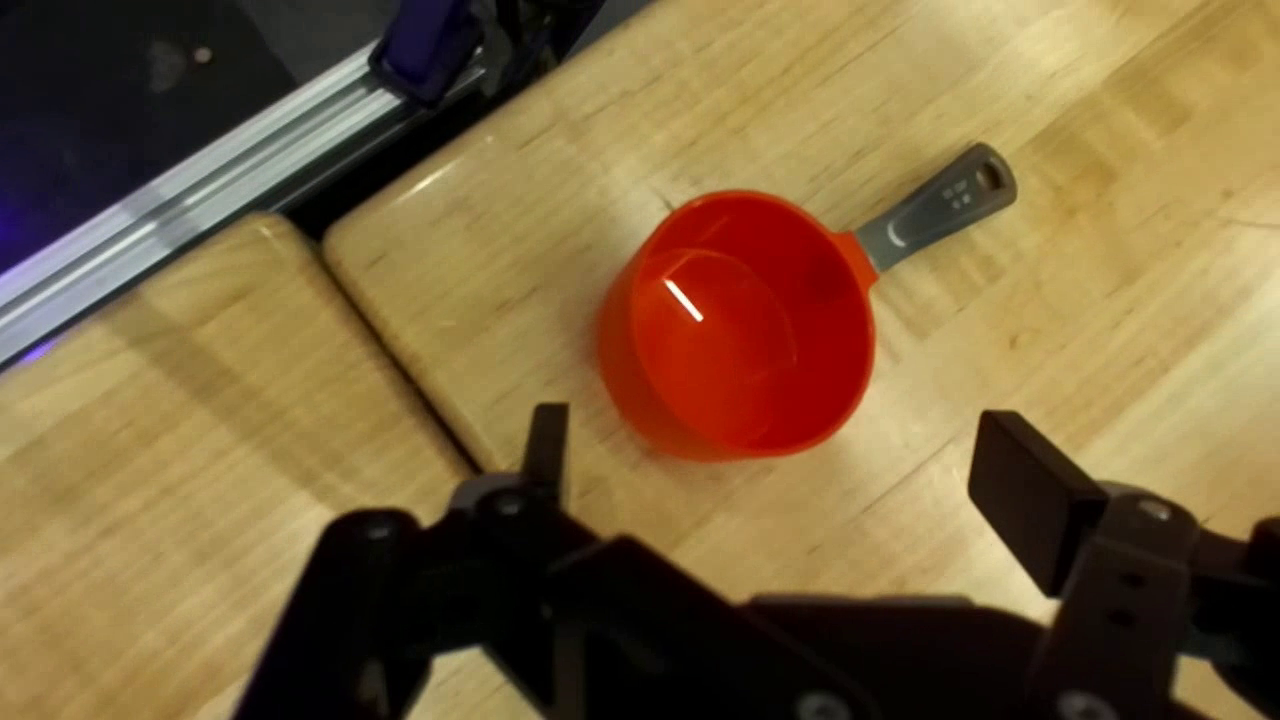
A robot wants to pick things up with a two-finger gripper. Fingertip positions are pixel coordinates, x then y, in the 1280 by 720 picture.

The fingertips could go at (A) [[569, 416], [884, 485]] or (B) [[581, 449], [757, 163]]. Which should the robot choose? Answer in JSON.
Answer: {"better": "B", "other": "slips"}

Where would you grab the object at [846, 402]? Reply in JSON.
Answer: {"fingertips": [[704, 162], [794, 497]]}

